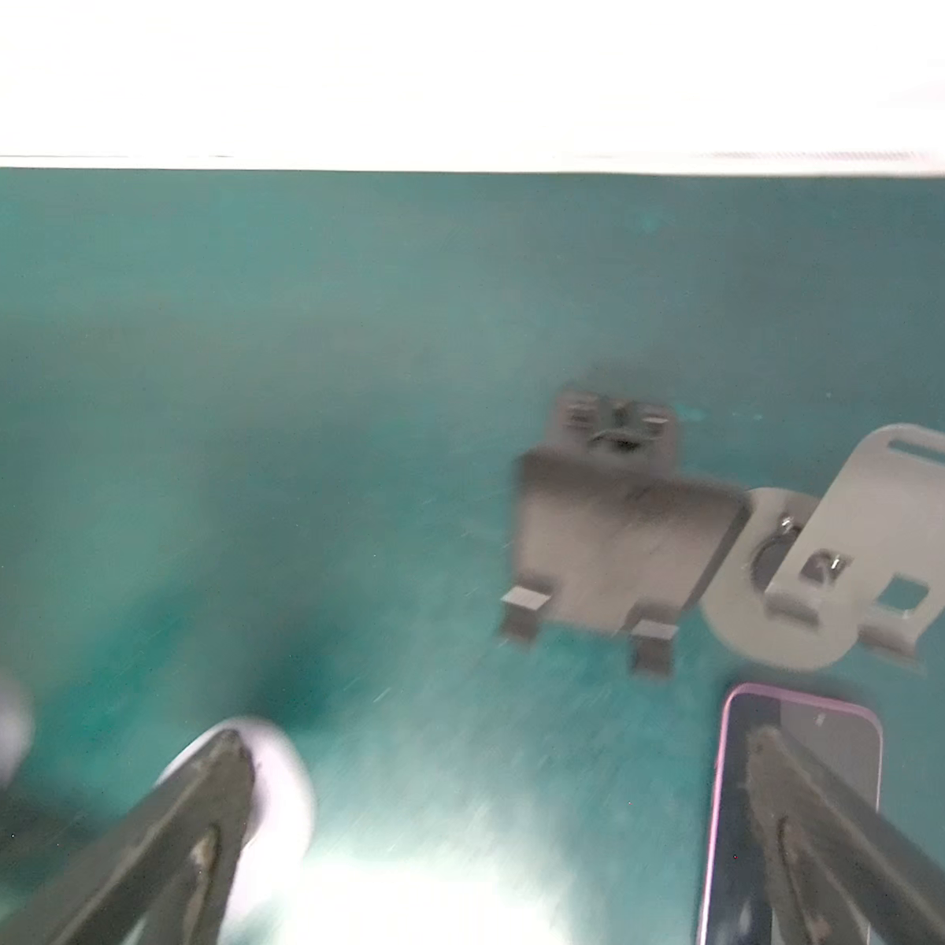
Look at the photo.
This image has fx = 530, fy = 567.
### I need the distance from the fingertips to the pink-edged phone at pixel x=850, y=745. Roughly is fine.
10 inches

